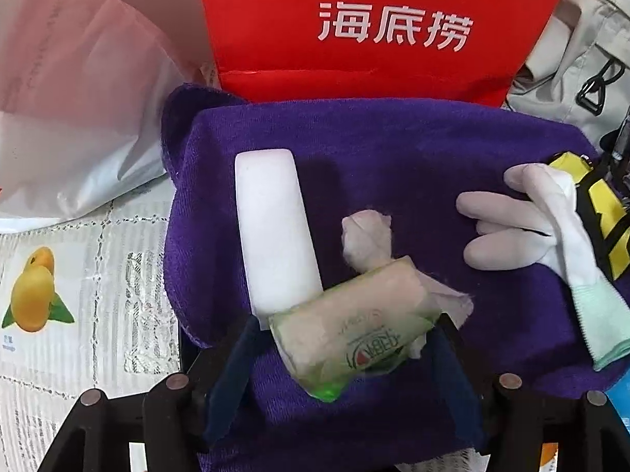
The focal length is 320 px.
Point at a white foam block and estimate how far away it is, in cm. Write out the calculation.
Position in the image: (274, 230)
Endpoints: (240, 243), (309, 229)
Size in the image = sqrt((309 - 240)^2 + (243 - 229)^2) = 70 px
Physical size: about 3.0 cm
Depth = focal length * physical size / size in the image = 320 * 3.0 / 70 = 13.7 cm
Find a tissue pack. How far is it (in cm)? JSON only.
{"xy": [354, 333], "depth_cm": 9.7}
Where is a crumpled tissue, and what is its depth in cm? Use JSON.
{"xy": [367, 235], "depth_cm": 17.0}
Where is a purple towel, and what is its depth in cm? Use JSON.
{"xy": [400, 147], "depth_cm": 22.0}
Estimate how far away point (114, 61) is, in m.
0.117
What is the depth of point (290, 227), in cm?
13.5
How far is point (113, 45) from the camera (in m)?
0.112
